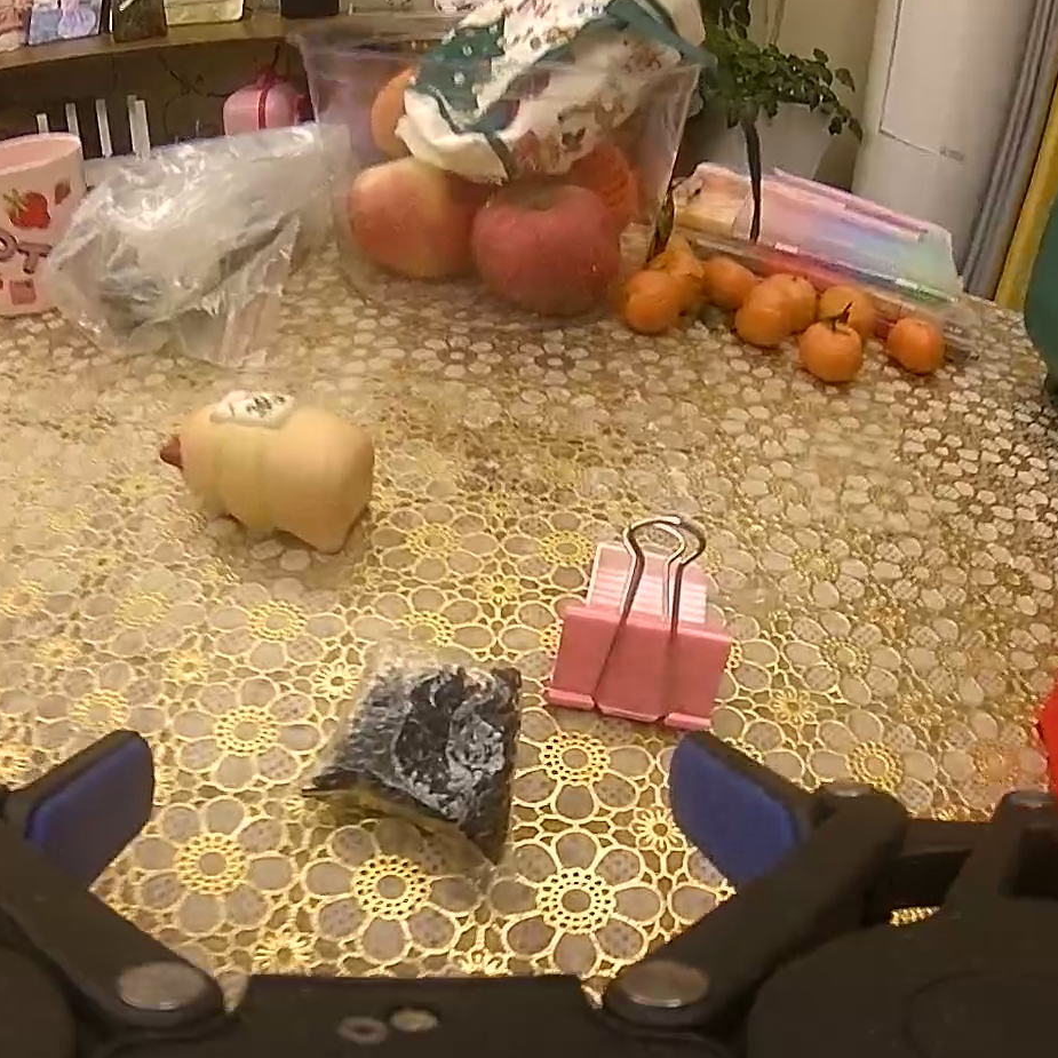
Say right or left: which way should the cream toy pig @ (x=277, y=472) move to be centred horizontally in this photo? Right
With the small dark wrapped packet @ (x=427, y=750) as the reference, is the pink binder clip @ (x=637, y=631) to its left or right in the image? Right
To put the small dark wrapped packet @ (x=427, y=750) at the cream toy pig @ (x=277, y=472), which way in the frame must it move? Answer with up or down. Up
